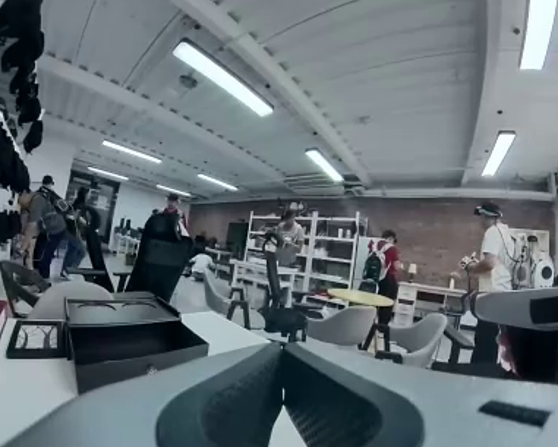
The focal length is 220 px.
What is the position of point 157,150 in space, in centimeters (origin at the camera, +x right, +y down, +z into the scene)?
(-260.2, -160.1, 430.6)

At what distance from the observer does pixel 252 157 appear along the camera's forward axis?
446.5cm

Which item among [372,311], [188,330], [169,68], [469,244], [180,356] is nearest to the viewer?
[180,356]

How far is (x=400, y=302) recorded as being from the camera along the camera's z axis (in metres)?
3.653

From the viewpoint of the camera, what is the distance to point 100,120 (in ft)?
10.306

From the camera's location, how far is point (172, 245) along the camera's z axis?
1182 mm

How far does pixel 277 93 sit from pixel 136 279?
2.478m

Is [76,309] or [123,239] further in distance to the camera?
[123,239]

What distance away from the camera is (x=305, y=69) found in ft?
6.800

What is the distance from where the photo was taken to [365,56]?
5.749 ft

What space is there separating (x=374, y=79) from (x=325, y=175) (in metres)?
2.747

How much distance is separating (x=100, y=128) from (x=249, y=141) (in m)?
2.945

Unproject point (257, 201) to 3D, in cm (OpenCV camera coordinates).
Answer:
(-53.1, -53.8, 532.6)

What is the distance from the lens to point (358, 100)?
2402mm

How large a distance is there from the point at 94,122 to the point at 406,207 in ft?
20.698

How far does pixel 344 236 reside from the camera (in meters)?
4.440

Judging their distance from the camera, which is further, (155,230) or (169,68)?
(169,68)

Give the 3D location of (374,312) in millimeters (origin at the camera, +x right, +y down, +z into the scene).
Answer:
(585, 543, 1228)

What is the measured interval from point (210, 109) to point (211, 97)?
11.08 inches

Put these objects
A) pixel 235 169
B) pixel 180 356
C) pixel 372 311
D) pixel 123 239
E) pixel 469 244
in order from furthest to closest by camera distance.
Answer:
pixel 235 169, pixel 123 239, pixel 469 244, pixel 372 311, pixel 180 356

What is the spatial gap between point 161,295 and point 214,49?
7.505 ft

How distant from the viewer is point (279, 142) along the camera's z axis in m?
3.773
